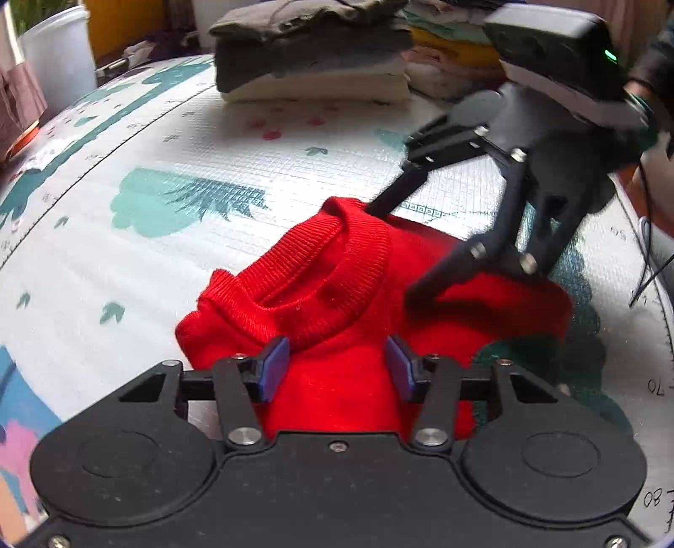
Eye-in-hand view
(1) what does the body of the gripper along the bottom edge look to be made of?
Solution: black plastic
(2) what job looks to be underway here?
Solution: folding a red sweater
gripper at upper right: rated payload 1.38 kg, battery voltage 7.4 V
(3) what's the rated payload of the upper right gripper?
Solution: The upper right gripper's rated payload is 1.38 kg.
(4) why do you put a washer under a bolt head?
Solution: It spreads the clamping load and protects the surface underneath.
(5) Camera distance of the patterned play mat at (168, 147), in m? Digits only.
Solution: 0.345
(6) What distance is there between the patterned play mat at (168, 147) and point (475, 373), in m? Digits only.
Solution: 0.420
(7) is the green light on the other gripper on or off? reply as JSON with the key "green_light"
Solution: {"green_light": "on"}
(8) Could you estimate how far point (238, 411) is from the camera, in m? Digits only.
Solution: 0.069
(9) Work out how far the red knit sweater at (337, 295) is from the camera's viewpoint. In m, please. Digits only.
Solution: 0.159
